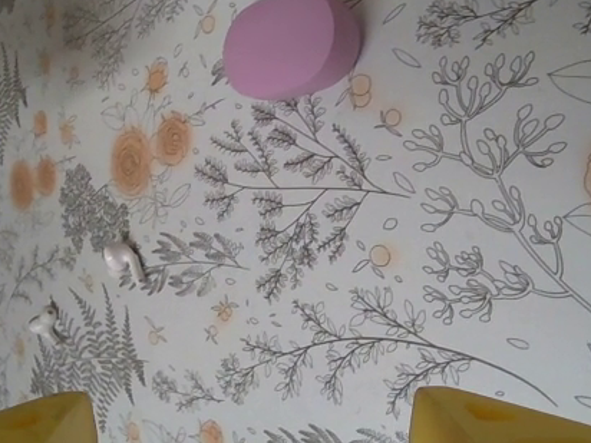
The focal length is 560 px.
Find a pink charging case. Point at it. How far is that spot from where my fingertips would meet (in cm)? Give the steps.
Where the fingertips would meet: pixel (253, 414), depth: about 9.3 cm
Pink charging case: pixel (291, 45), depth: about 22.0 cm
Forward = object depth - fingertip depth = 22.0 - 9.3 = 12.7 cm
Right of the fingertips: about 1.7 cm
Down from the fingertips: about -9.7 cm
Distance = sqrt(forward^2 + right^2 + down^2) = sqrt(12.7^2 + 1.7^2 + (-9.7)^2) = 16.1 cm
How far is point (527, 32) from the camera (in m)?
0.184
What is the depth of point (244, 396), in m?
0.279
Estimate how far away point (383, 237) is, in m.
0.223
